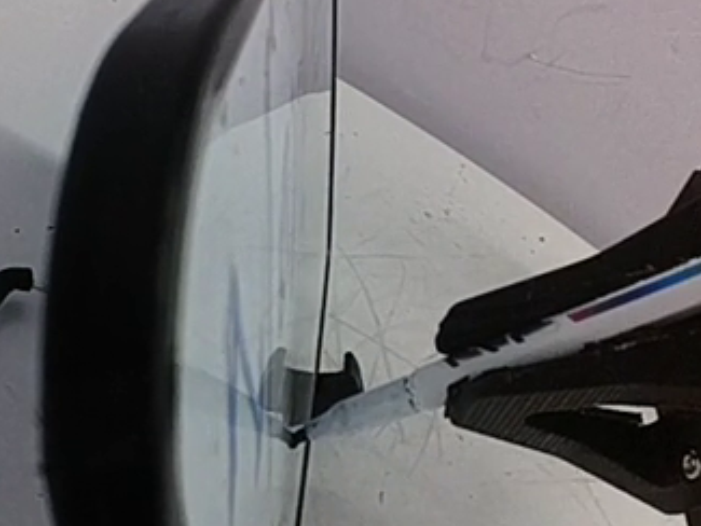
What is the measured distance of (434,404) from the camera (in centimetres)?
15.4

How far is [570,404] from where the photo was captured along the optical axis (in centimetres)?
14.4

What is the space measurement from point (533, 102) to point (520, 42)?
0.057m

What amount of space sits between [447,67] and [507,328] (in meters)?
0.569

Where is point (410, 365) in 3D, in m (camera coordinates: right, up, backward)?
(0.033, -0.055, -0.398)

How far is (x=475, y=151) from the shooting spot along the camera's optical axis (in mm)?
707

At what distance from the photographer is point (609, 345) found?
14.1 cm

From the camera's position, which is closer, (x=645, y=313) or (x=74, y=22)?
(x=645, y=313)

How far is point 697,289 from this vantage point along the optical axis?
13.5 centimetres

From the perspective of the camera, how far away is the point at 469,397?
0.146 metres

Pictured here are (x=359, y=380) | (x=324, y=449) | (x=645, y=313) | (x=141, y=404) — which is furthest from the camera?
(x=359, y=380)

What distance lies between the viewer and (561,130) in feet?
2.208

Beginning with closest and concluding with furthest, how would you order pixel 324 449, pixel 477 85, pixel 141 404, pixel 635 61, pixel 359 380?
pixel 141 404 → pixel 324 449 → pixel 359 380 → pixel 635 61 → pixel 477 85

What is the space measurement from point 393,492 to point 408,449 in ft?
0.098

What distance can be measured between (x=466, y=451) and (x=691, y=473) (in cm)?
21.6

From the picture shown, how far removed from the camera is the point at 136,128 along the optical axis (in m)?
0.039

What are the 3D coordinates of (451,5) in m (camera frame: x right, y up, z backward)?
(0.100, 0.239, -0.659)

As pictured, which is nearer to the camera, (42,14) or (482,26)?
(42,14)

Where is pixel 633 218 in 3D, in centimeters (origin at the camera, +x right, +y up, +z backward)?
(27.7, 4.5, -68.6)

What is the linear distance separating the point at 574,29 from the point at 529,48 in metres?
0.047

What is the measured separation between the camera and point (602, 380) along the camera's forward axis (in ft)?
0.455

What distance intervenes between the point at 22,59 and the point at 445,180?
351 mm
